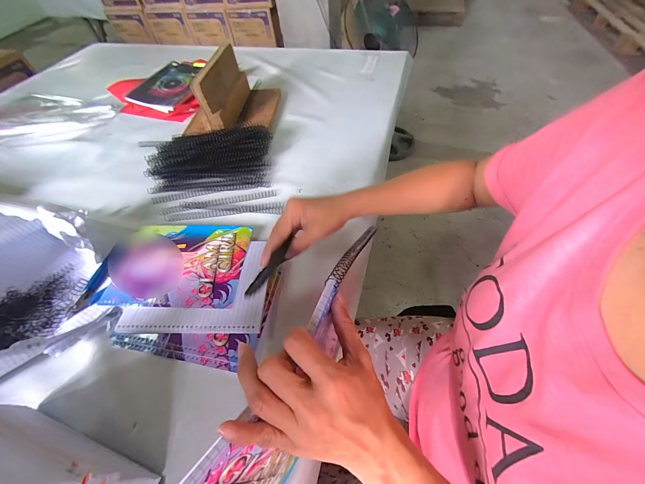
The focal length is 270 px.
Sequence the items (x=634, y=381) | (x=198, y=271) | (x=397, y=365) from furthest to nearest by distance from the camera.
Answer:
(x=397, y=365) > (x=198, y=271) > (x=634, y=381)

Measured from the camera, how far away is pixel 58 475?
0.190 metres

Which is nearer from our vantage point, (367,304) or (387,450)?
(387,450)

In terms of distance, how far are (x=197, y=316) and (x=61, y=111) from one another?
75.3cm

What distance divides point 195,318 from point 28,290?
28.1 centimetres

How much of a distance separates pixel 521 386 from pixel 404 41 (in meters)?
1.547

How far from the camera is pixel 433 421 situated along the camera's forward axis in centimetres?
36.4

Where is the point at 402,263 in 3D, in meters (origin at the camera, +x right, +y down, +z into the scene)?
(0.355, 0.096, 1.218)

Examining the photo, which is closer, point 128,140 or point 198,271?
point 198,271

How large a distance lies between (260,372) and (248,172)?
17.05 inches

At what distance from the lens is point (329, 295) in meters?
0.234

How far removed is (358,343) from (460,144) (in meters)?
2.016

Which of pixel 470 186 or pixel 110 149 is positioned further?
pixel 110 149

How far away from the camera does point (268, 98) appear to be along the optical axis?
69.6 cm

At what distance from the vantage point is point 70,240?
397mm

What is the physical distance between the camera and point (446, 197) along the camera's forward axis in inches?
14.61

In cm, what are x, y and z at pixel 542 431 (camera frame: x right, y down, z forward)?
(14.6, 12.5, 18.2)

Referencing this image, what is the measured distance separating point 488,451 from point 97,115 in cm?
99.3

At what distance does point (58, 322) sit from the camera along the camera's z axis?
391mm

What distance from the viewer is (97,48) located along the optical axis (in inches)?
38.75

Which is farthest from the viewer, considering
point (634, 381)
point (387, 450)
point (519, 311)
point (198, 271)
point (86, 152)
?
point (86, 152)

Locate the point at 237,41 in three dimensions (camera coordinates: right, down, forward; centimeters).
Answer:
(-49.0, -114.7, 157.5)

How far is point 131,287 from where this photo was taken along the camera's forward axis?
1.313 feet
